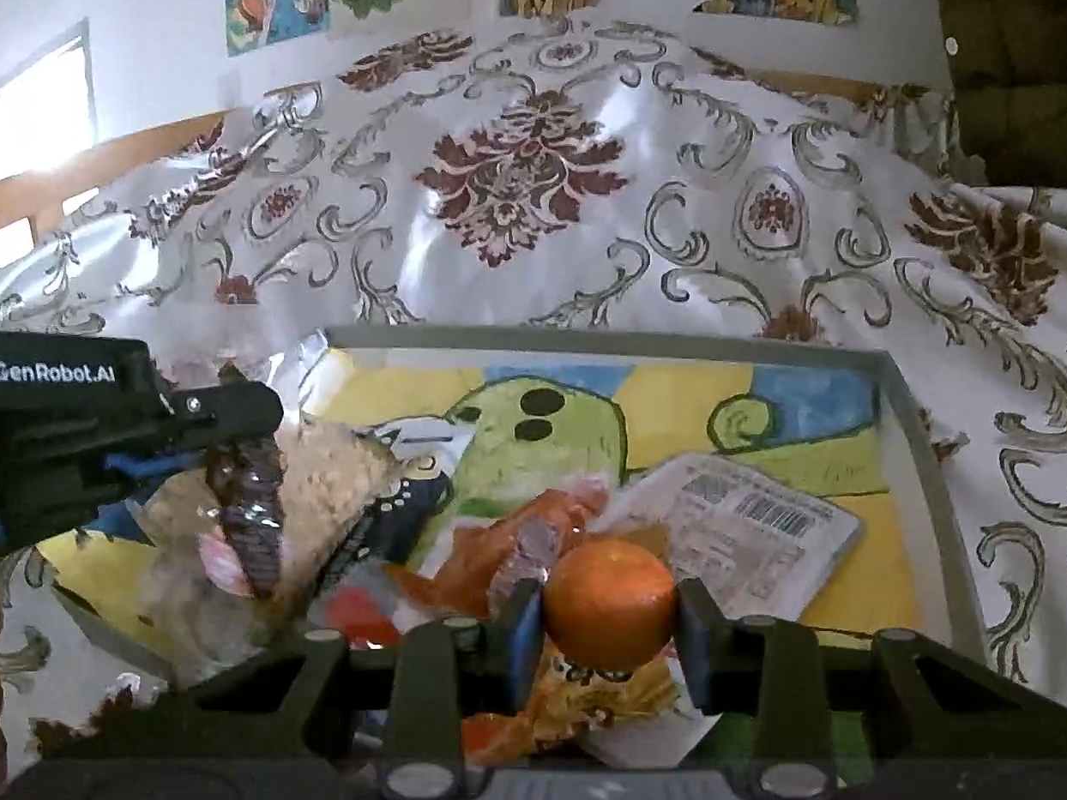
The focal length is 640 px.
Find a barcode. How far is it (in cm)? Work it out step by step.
Position in the image: (763, 510)
Edges: (742, 501), (808, 528)
Size in the image = √((808 − 742)² + (528 − 501)²) = 71 px
Actual size ≈ 3.0 cm
Depth = focal length × actual size / size in the image = 640 × 3.0 / 71 = 27.0 cm
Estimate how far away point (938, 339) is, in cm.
35.1
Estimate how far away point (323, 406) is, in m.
0.354
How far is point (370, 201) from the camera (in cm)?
43.7
